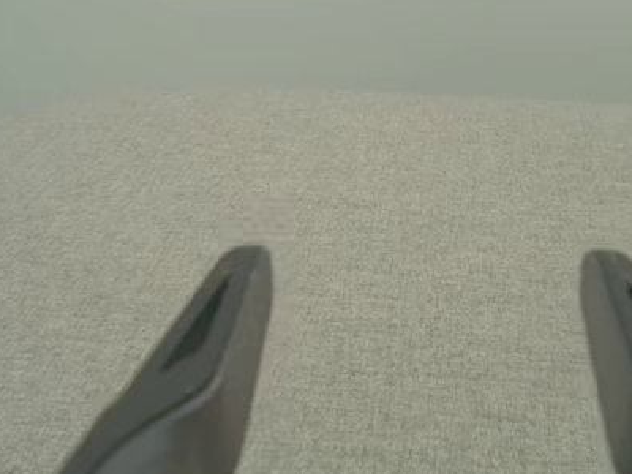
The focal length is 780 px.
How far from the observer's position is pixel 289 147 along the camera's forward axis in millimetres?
402

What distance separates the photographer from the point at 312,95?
469mm

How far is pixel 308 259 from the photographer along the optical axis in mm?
313

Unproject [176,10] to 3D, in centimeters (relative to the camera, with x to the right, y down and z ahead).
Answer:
(-13.6, -22.4, 77.4)

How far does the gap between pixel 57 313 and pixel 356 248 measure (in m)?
0.118

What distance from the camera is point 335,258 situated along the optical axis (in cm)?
31.3

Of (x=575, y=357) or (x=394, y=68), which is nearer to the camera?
(x=575, y=357)

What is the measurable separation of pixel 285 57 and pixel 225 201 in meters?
0.454

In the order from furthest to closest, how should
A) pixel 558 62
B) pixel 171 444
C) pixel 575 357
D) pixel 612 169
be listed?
pixel 558 62 → pixel 612 169 → pixel 575 357 → pixel 171 444

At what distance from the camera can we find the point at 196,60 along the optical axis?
0.803 meters

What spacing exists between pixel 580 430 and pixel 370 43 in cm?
58.0

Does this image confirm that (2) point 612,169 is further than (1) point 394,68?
No

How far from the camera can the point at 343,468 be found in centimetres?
23.1

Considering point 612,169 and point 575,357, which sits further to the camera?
point 612,169

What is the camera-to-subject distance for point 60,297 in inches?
12.28

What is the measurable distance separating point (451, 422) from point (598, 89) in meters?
0.580

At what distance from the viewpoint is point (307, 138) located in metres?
0.408

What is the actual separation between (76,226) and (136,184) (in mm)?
39

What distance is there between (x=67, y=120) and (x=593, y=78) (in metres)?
0.496

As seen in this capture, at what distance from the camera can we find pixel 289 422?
246mm

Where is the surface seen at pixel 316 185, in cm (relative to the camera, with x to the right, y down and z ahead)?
(0.1, -2.4, 36.2)

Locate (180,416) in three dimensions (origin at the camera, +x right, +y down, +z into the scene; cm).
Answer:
(-1.3, 1.8, 7.8)

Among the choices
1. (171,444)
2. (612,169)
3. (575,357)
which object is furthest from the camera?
(612,169)
